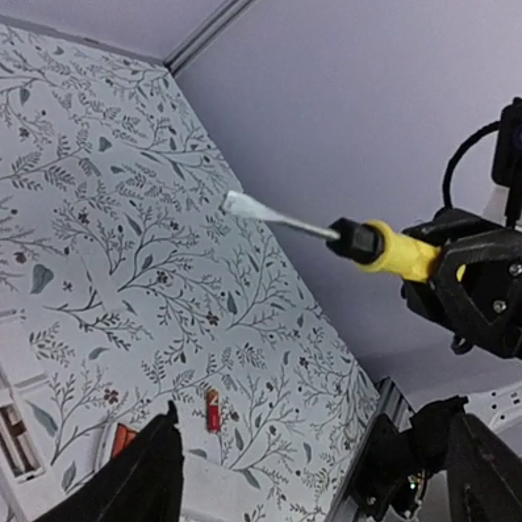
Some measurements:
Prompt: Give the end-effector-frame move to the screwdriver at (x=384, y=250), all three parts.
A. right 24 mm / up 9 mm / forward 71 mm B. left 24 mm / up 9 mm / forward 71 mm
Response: A. right 24 mm / up 9 mm / forward 71 mm

